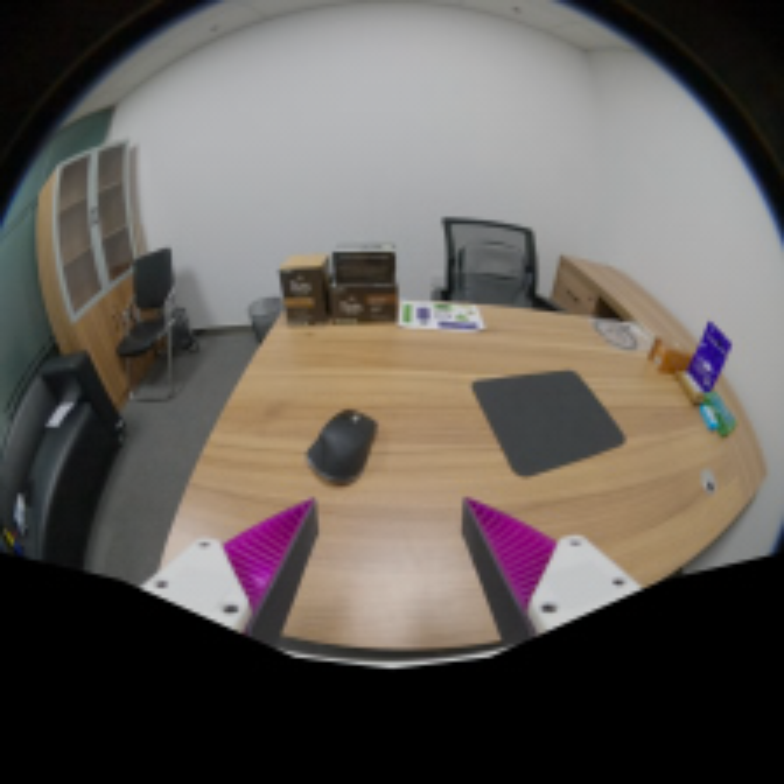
Does the black mouse measure wider than 8 cm across?
no
how far away is the black mouse from the camera in this shot
Roughly is fine.
37 cm
